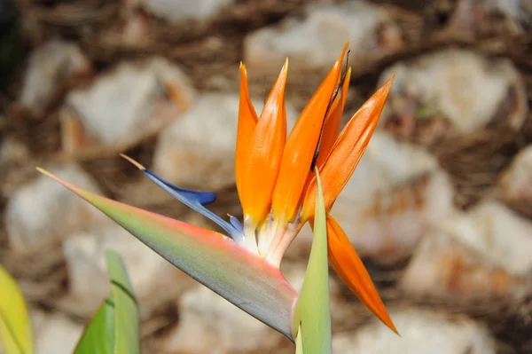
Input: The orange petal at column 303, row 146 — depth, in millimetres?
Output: 506 mm
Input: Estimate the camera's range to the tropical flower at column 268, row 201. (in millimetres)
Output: 528 mm
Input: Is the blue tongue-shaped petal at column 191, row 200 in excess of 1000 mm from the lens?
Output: No
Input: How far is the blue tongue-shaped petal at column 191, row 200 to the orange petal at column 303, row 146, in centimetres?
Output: 8.4 cm
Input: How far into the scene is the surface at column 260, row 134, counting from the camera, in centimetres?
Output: 51.6 cm
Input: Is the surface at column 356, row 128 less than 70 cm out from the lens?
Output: Yes
